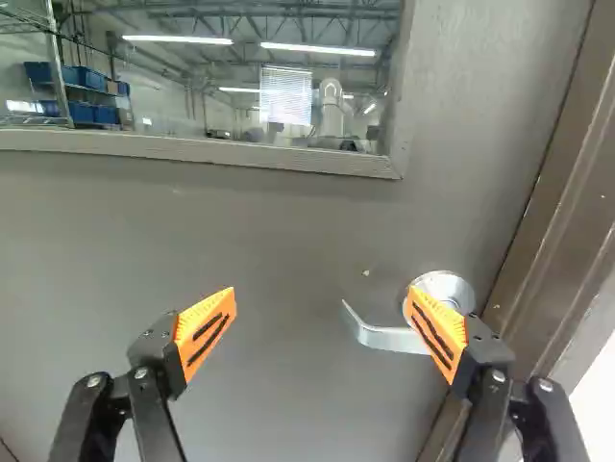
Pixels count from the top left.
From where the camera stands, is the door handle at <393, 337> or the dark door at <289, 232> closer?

the door handle

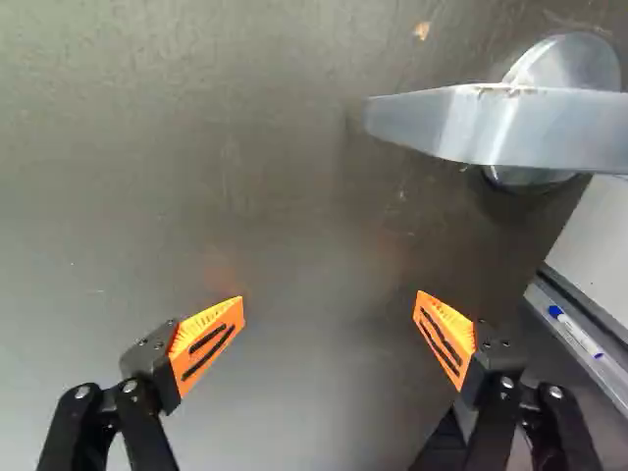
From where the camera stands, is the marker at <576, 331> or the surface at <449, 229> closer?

the surface at <449, 229>

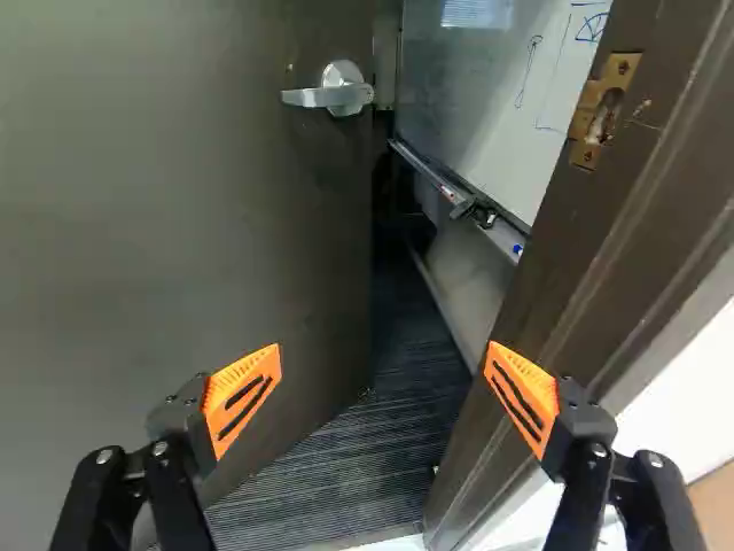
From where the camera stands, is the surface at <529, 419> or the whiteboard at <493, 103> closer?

the surface at <529, 419>

